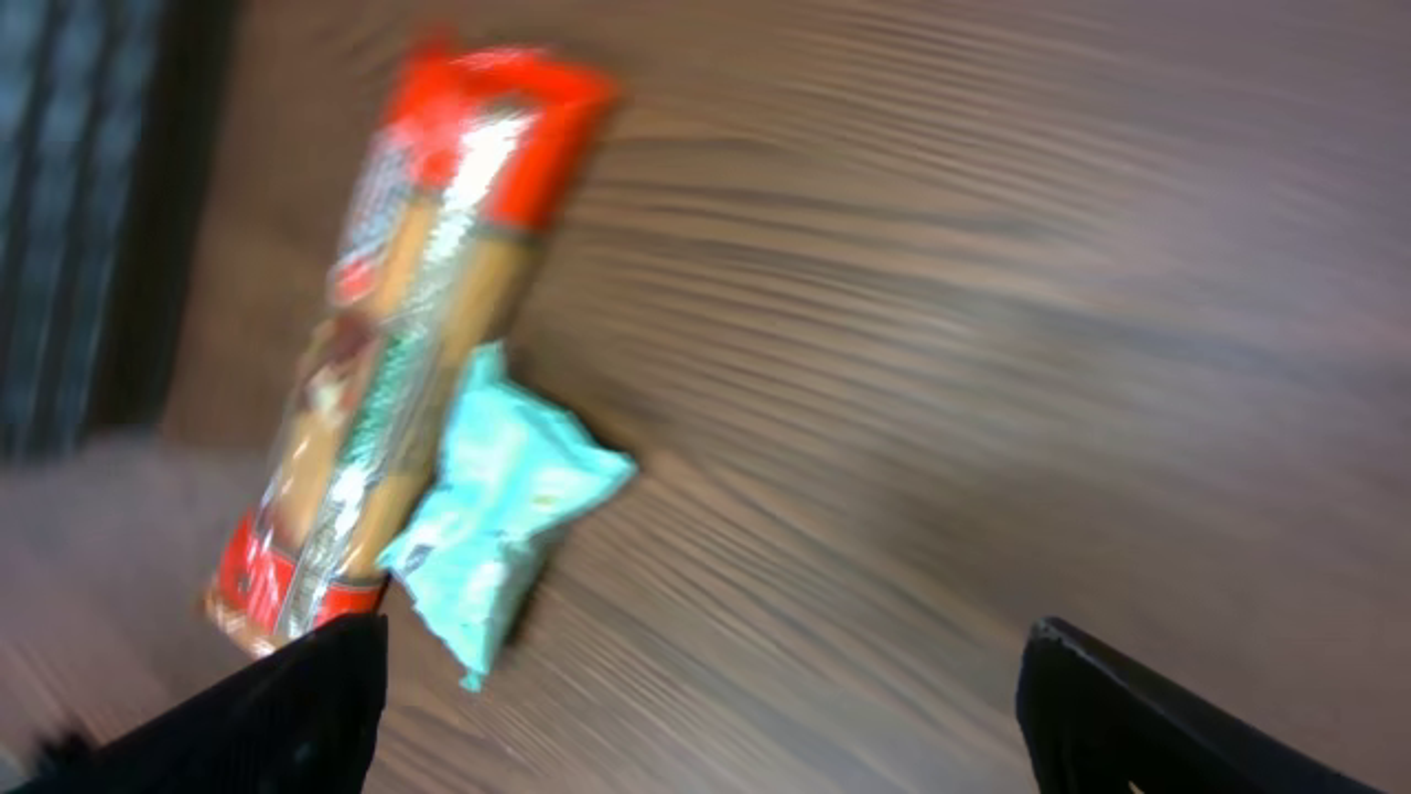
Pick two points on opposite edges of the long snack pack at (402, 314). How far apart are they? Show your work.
Real span ≈ 31.5 cm
Opposite edges: (247, 649), (525, 49)
Span in the image = √((525 − 247)² + (649 − 49)²) = 661 px
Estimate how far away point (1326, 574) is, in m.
0.196
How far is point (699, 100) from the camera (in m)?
0.280
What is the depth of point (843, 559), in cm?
25.4
